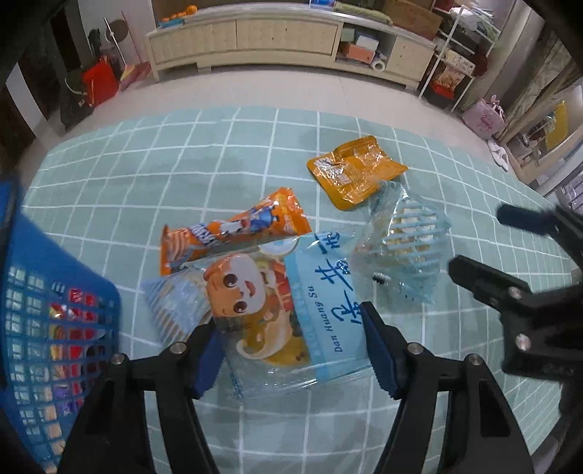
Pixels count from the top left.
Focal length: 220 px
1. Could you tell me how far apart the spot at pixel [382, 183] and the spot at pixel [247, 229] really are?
12.3cm
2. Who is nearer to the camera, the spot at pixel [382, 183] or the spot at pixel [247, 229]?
the spot at pixel [247, 229]
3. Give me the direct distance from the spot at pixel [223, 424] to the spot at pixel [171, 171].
20.5cm
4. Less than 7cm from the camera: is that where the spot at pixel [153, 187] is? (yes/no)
no
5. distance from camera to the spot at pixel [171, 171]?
17.0cm
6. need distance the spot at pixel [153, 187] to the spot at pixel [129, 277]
8.0cm
